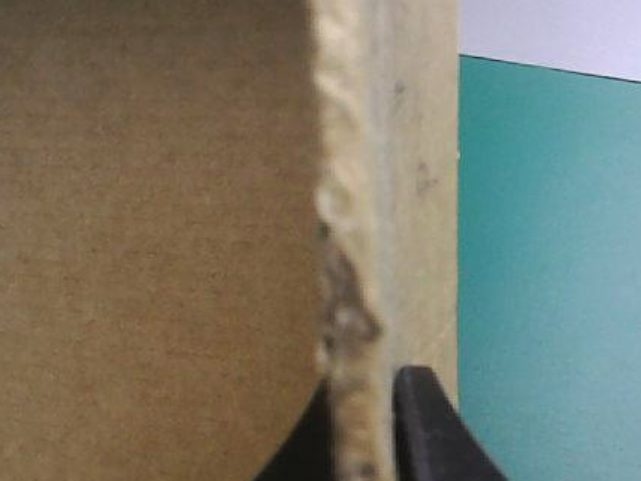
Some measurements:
The camera is separated from the spot at (546,460) by 0.422 meters.
The estimated distance from the spot at (546,460) to the spot at (501,9) is 0.380 meters.
The distance separating the spot at (625,157) and the spot at (441,460) is roughly 0.477 meters.
Straight-line distance, the spot at (511,232) to the spot at (567,145): 0.084 meters.
The extra depth of the spot at (501,9) over the spot at (419,371) is 0.503 meters.
In this photo, of the spot at (441,460) and the spot at (567,145), the more distant one is the spot at (567,145).
